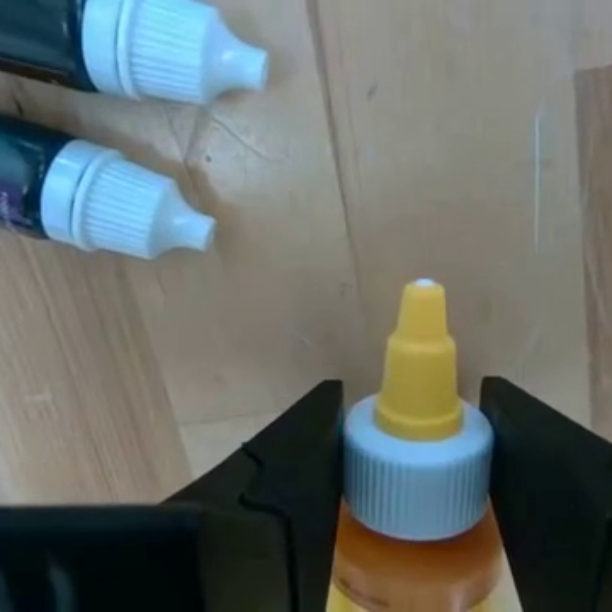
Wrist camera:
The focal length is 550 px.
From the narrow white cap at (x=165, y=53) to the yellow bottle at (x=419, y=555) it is 3 inches.
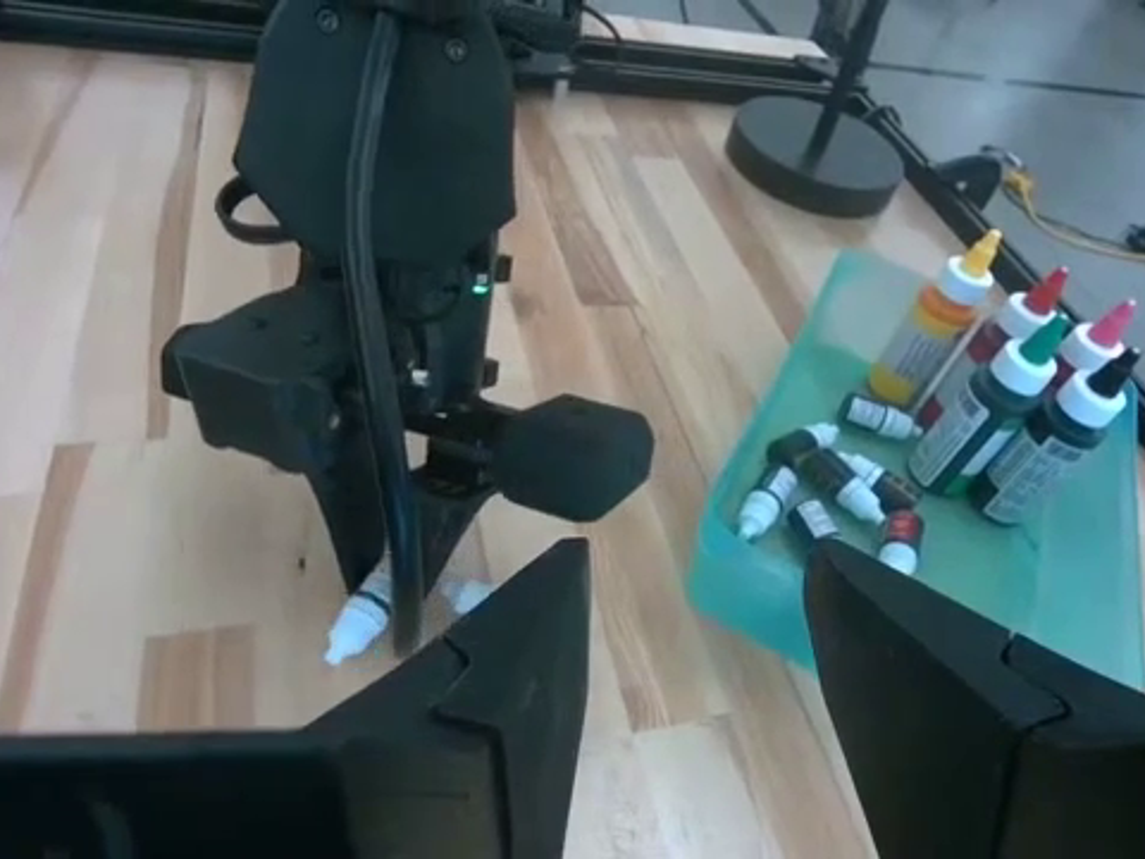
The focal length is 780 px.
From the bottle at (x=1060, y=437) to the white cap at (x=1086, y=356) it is 2 inches.
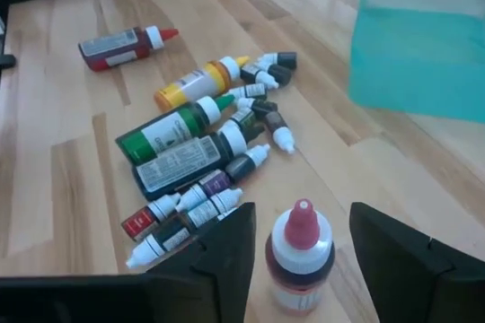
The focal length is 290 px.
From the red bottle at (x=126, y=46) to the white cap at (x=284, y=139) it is 10 inches.
